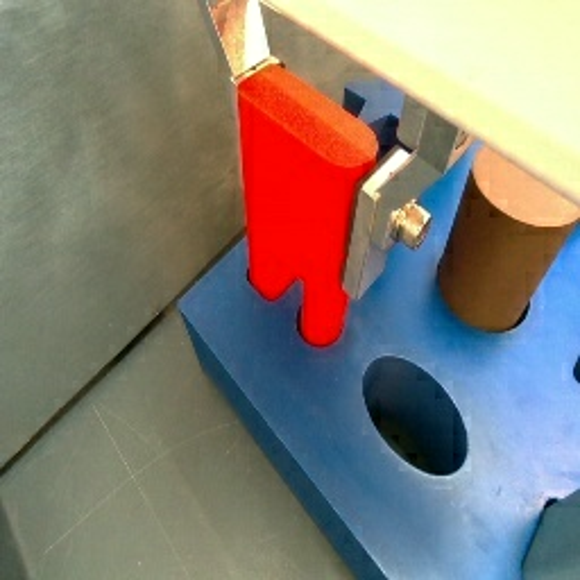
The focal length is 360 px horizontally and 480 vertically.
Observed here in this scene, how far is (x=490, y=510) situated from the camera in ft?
0.415

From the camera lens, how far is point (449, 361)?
15.6 centimetres

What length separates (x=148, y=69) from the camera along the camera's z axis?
9.01 inches

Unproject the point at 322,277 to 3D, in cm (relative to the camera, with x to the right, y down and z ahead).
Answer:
(1.6, -0.4, 13.9)

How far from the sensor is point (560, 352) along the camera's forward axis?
0.152 metres

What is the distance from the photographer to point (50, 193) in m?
0.201

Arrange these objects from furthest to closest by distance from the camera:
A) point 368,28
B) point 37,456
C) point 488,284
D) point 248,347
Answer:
point 37,456 → point 248,347 → point 488,284 → point 368,28

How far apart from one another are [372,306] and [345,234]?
0.061 metres

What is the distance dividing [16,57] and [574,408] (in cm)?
29.9

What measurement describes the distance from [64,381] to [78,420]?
19 millimetres

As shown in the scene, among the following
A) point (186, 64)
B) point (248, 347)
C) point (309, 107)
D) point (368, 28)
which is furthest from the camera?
point (186, 64)

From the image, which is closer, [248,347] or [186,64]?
[248,347]

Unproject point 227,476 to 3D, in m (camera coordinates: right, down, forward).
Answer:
(-0.029, 0.073, 0.188)

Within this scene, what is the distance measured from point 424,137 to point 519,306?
0.089 meters

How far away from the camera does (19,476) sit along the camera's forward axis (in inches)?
7.60

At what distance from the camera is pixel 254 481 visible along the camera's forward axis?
0.186m

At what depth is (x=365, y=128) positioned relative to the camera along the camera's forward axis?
0.375 feet

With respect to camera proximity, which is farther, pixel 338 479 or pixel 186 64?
pixel 186 64

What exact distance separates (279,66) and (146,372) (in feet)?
0.519

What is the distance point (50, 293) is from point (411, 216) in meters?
0.196

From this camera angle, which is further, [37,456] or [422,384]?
[37,456]

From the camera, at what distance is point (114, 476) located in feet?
0.627

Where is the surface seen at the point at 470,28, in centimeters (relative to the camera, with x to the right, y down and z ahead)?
(3.6, -3.8, 6.7)
